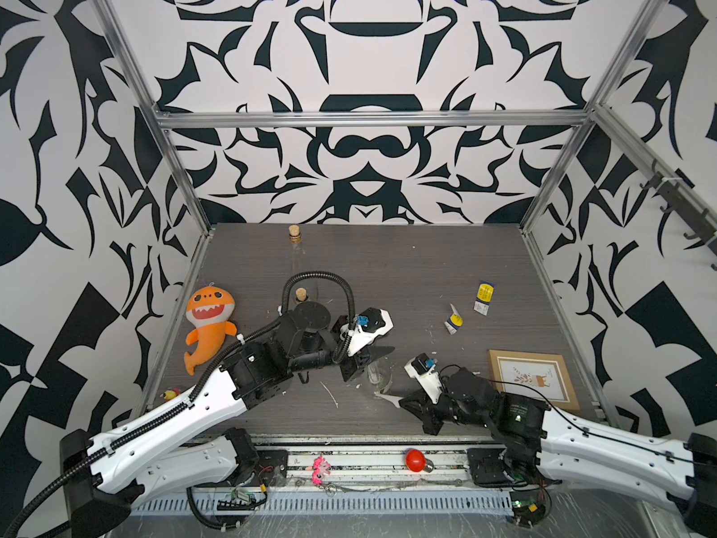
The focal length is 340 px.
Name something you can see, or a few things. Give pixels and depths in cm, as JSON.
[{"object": "circuit board", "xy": [528, 507], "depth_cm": 71.7}, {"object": "green circuit board", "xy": [241, 499], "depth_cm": 69.4}, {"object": "pink clip", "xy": [320, 468], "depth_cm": 75.1}, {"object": "red ball knob", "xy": [415, 459], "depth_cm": 73.9}, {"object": "white slotted cable duct", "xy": [453, 501], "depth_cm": 72.2}]
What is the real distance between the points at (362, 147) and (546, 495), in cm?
97.9
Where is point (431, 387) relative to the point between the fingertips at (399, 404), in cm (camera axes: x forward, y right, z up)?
-7.1, 5.3, 6.3
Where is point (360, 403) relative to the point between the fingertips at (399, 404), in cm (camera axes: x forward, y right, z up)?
9.1, -8.6, -3.6
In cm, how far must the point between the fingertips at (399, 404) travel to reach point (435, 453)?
15.5
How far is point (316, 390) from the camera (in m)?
0.870
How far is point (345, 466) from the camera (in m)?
0.770
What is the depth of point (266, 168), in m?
1.084
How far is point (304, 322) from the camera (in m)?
0.487
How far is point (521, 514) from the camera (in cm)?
71.8
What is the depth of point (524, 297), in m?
1.054
